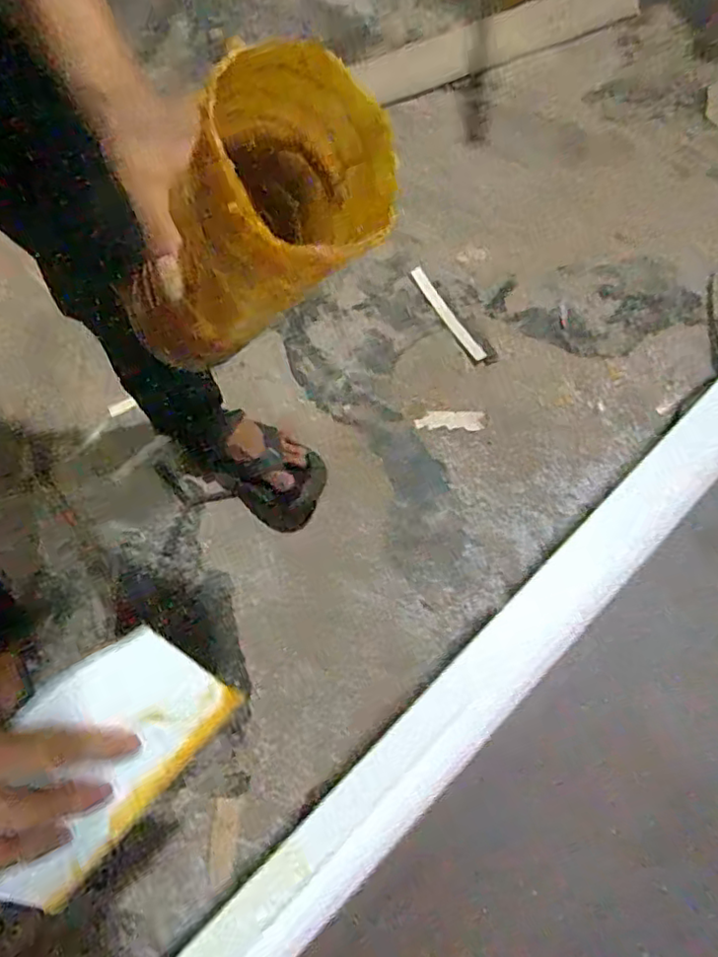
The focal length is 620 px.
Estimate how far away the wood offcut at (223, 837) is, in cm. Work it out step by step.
Endpoints: (228, 797), (218, 888)
Real size ≈ 11.8 cm
Apparent size = √((228 - 218)² + (888 - 797)²) = 92 px
Distance = focal length × real size / apparent size = 620 × 11.8 / 92 = 79.5 cm
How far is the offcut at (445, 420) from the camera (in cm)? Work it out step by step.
Endpoints: (414, 420), (484, 422)
Real size ≈ 11.4 cm
Apparent size = √((484 - 414)² + (422 - 420)²) = 70 px
Distance = focal length × real size / apparent size = 620 × 11.4 / 70 = 101.0 cm
